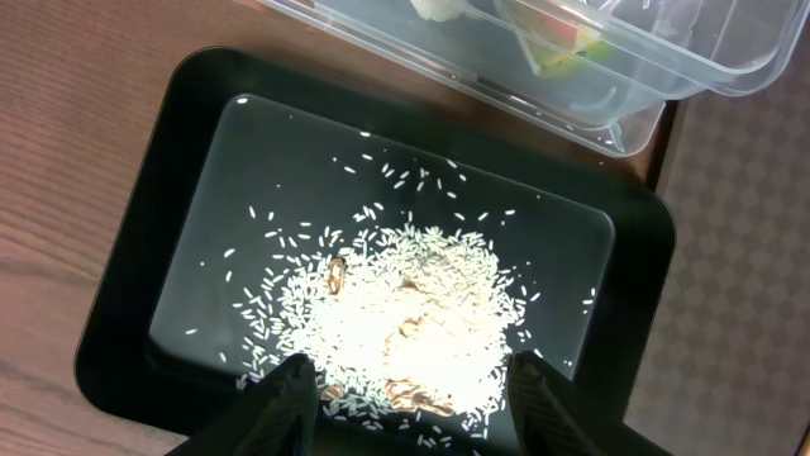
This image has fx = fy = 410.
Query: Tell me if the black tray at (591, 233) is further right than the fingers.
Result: Yes
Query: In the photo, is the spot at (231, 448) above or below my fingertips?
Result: Below
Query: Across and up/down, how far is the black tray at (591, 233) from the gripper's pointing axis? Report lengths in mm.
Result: 113mm to the right; 41mm down
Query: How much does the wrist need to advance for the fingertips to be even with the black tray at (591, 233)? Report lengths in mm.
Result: 155mm
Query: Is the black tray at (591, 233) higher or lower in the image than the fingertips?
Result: Higher
